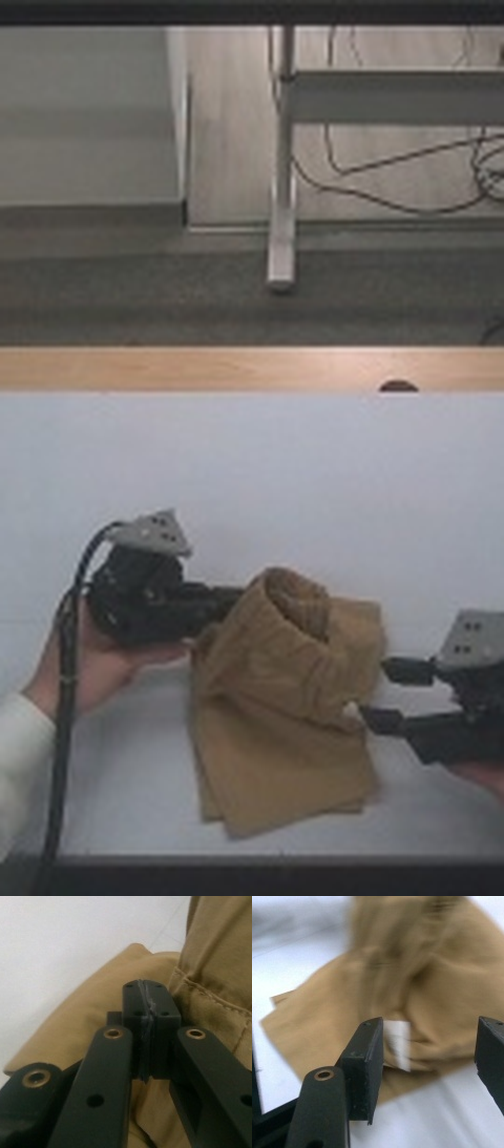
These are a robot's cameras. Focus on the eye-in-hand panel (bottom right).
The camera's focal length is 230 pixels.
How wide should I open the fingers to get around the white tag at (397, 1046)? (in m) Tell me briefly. The white tag at (397, 1046) has a width of 0.013 meters.
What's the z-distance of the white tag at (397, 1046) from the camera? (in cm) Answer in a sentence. From where the picture was taken, the white tag at (397, 1046) is about 14.4 centimeters away.
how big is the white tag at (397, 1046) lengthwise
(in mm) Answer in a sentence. The real-world length of the white tag at (397, 1046) comes to approximately 30 millimeters.
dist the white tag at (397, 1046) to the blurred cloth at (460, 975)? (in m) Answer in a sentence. A string stretched from the white tag at (397, 1046) to the blurred cloth at (460, 975) would measure 0.066 meters.
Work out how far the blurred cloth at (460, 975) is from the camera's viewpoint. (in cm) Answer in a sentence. Looking through the camera, the blurred cloth at (460, 975) is about 15.9 centimeters away.
